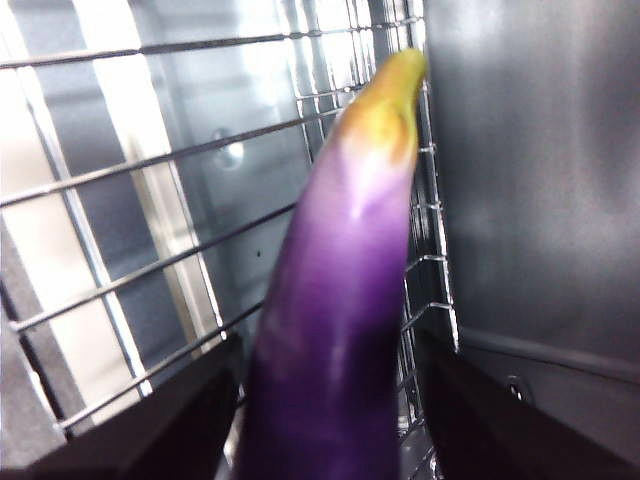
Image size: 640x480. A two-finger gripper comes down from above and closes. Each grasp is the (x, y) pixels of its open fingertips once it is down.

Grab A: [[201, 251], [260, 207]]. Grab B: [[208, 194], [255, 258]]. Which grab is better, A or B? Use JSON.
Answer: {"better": "B", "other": "too_narrow"}

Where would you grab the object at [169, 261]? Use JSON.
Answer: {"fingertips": [[222, 195], [242, 262]]}

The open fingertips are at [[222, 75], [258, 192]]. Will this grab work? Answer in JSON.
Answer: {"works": true}

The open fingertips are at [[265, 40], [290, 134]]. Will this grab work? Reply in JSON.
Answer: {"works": false, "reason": "blocked"}

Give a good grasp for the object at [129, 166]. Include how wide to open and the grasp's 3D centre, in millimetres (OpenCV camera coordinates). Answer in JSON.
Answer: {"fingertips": [[217, 102], [239, 176]], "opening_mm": 25, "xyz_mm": [-34, -34, 156]}

